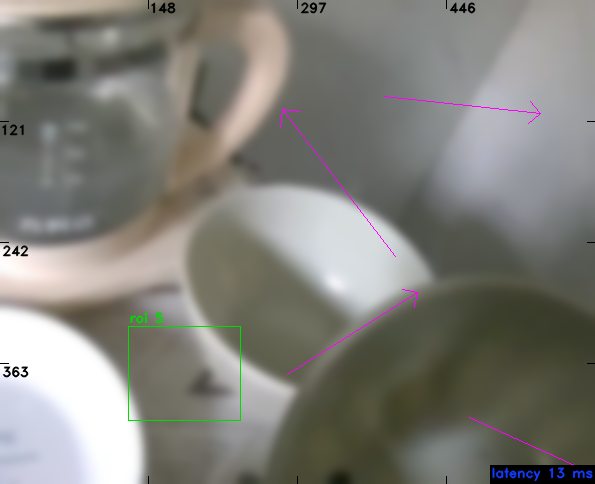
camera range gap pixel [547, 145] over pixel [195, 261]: 52 cm
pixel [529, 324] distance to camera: 18 cm
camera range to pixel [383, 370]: 18 cm
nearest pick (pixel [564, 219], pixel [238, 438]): Pixel [238, 438]
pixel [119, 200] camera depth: 31 cm
